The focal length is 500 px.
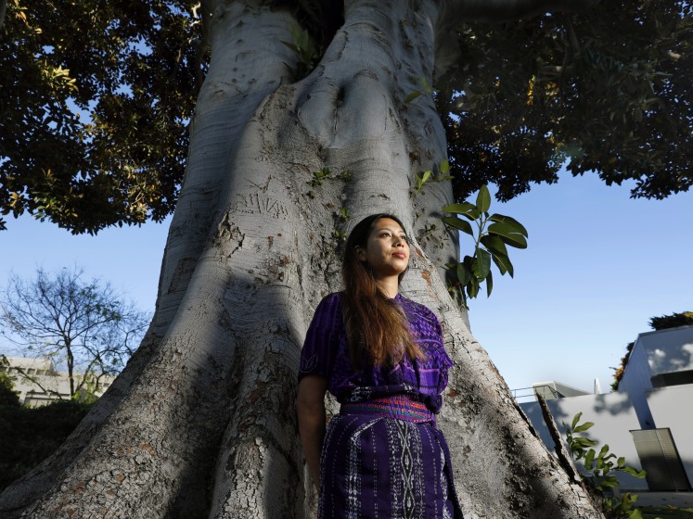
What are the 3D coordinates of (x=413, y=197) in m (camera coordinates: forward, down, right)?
(3.36, -0.42, 0.45)

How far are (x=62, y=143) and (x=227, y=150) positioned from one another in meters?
4.34

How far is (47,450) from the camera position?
519 cm

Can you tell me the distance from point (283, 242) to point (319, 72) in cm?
175

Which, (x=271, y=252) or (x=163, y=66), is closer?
(x=271, y=252)

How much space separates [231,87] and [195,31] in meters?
5.56

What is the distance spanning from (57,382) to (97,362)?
432cm

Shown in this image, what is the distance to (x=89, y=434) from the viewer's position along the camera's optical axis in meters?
2.18

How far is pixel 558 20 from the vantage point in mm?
6918

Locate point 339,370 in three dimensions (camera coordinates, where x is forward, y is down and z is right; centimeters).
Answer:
(156, 35, -2)

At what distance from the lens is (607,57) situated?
20.6 feet

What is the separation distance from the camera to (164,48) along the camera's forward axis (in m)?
8.71

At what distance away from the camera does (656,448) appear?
34.3 feet

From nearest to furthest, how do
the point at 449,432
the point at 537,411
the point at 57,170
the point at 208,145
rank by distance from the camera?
the point at 449,432 → the point at 208,145 → the point at 57,170 → the point at 537,411

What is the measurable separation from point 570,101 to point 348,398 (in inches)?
313

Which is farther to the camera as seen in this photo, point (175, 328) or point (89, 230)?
point (89, 230)

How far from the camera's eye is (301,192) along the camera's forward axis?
288cm

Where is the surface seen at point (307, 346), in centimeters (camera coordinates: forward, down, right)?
(163, 29, -13)

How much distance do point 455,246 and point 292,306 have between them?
5.04ft

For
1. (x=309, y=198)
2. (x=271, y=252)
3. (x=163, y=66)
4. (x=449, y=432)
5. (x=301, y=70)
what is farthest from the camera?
(x=163, y=66)

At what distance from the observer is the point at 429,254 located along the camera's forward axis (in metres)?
3.21

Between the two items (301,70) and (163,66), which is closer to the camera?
(301,70)

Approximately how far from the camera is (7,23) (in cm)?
579
